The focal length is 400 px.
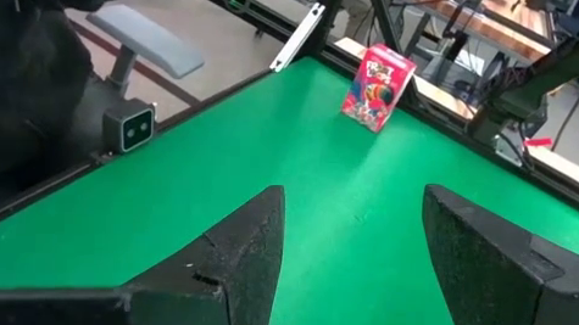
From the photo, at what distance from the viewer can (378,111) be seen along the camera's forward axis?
62.5cm

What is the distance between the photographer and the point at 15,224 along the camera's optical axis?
36.7cm

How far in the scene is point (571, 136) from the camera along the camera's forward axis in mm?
3036

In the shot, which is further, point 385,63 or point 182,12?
point 182,12

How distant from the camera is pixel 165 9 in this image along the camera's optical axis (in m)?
2.699

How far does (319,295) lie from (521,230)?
0.341 m

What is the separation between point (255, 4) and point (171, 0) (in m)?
2.251

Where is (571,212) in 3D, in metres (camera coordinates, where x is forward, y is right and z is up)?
(0.641, 0.483, -0.087)

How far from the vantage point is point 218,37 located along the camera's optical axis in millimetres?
2621

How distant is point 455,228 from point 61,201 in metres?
0.400

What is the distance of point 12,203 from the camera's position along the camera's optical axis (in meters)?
0.372

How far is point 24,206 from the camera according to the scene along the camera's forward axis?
382 mm

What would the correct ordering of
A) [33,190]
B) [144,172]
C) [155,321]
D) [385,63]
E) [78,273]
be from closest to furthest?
[155,321] < [78,273] < [33,190] < [144,172] < [385,63]

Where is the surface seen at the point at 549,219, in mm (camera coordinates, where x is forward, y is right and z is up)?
(606, 418, -93)

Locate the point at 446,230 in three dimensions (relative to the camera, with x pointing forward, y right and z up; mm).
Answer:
(88, 36, -16)

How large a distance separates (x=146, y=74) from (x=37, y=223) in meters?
1.861

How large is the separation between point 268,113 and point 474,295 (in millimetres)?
536

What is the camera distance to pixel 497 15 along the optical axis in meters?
1.603

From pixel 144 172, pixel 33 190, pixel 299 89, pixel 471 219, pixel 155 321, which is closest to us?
pixel 155 321

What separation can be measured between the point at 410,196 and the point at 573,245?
0.915 ft

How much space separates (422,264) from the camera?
0.463 metres

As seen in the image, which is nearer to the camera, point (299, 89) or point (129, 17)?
point (299, 89)

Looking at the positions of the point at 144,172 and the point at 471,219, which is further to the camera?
the point at 144,172
